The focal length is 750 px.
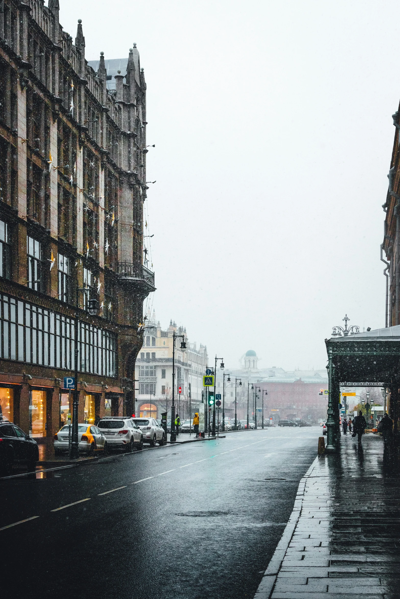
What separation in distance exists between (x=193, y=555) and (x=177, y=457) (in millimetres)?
22778

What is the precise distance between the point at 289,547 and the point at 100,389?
4650 cm

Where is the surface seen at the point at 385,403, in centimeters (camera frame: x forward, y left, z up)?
(7888, -1961, -1101)

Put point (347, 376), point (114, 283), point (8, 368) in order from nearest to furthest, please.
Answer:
point (8, 368) < point (347, 376) < point (114, 283)

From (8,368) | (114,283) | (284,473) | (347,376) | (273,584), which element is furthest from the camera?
(114,283)

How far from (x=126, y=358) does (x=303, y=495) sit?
4648 centimetres

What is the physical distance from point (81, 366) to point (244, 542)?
40.3 m

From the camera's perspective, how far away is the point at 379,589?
727 centimetres

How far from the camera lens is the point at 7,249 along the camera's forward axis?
128 ft

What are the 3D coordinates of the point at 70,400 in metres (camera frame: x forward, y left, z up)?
(48.19, 8.37, -6.54)

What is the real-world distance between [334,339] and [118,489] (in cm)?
1359

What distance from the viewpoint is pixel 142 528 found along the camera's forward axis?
12102 mm

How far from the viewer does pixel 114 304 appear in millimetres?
59750

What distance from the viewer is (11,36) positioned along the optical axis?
39.6m

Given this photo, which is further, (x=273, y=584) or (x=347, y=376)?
(x=347, y=376)

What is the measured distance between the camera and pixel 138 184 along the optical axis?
64.2 m

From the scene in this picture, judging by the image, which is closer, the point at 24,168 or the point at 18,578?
the point at 18,578

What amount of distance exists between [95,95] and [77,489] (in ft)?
139

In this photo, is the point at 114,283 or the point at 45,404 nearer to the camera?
the point at 45,404

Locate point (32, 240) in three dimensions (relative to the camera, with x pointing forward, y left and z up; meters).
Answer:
(42.34, 9.54, 3.36)

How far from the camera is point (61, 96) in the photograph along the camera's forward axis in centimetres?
4794

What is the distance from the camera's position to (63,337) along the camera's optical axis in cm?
4694

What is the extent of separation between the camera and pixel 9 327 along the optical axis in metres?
38.2
